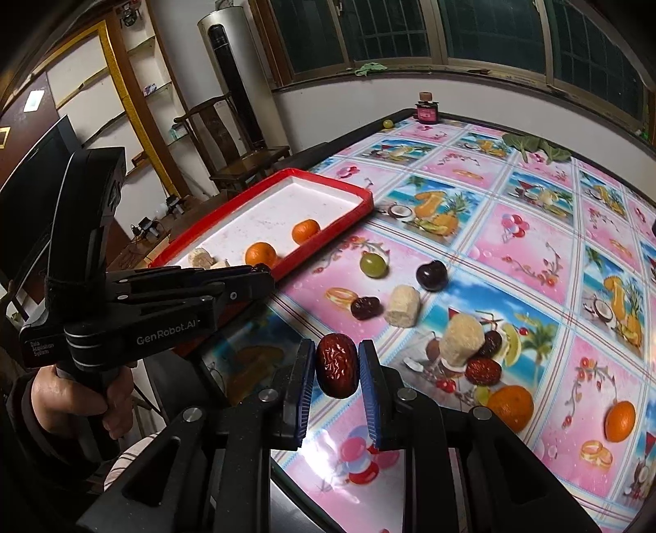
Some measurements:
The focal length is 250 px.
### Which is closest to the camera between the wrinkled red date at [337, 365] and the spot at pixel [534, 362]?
the wrinkled red date at [337, 365]

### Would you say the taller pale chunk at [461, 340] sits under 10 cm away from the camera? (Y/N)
N

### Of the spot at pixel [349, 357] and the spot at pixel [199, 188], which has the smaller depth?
the spot at pixel [349, 357]

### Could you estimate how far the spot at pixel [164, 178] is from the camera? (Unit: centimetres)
approx. 153.6 cm

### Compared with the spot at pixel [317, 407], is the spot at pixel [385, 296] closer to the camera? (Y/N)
N

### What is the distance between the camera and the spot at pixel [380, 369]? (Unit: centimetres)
approx. 9.5 cm

